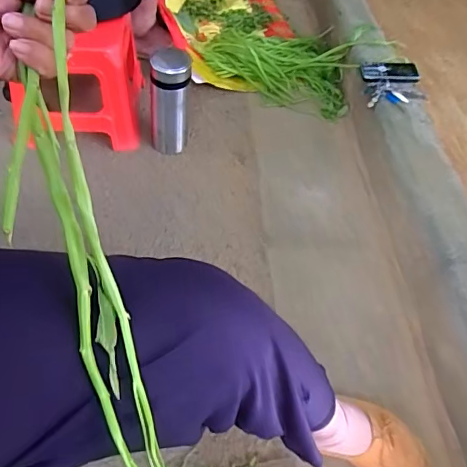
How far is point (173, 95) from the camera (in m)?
1.00
